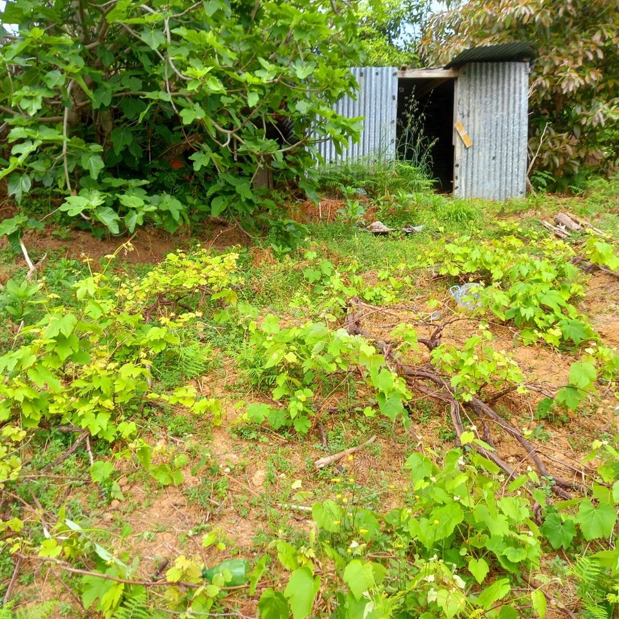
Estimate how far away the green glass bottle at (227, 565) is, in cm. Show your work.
Endpoints: (202, 572), (247, 572)
True size ≈ 15.8 cm
Size in the image = 247 - 202 = 45 px
Focal length ≈ 500 px
Depth = focal length · true size / size in the image = 500 · 15.8 / 45 = 175.6 cm
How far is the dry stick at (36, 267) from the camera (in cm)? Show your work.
Endpoints: (47, 252), (28, 279)
True size ≈ 27.3 cm
Size in the image = √((47 - 28)² + (279 - 252)²) = 33 px
Depth = focal length · true size / size in the image = 500 · 27.3 / 33 = 413.6 cm
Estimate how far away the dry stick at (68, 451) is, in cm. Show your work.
Endpoints: (87, 430), (51, 467)
True size ≈ 24.8 cm
Size in the image = √((87 - 51)² + (467 - 430)²) = 52 px
Depth = focal length · true size / size in the image = 500 · 24.8 / 52 = 238.5 cm
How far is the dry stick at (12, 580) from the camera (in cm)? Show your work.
Endpoints: (21, 555), (5, 604)
True size ≈ 18.9 cm
Size in the image = √((21 - 5)² + (604 - 555)²) = 52 px
Depth = focal length · true size / size in the image = 500 · 18.9 / 52 = 181.7 cm
